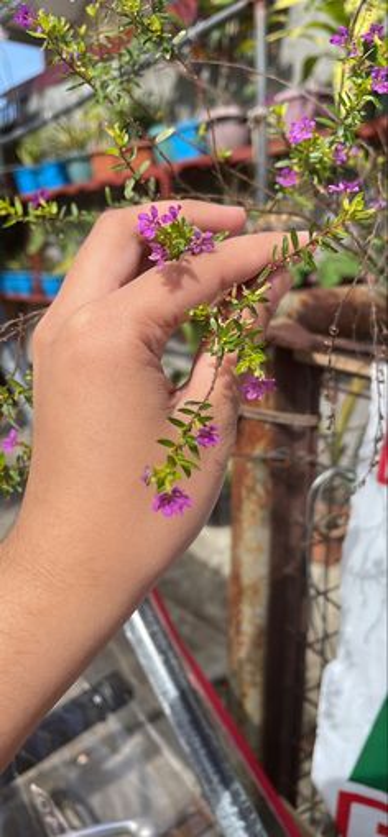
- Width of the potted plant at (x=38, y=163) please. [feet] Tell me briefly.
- Somewhere near 0.5 ft.
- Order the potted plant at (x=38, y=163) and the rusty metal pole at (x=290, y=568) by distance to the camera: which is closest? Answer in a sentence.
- The closer one is the rusty metal pole.
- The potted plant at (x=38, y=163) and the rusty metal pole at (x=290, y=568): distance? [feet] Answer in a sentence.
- They're about 7.0 ft apart.
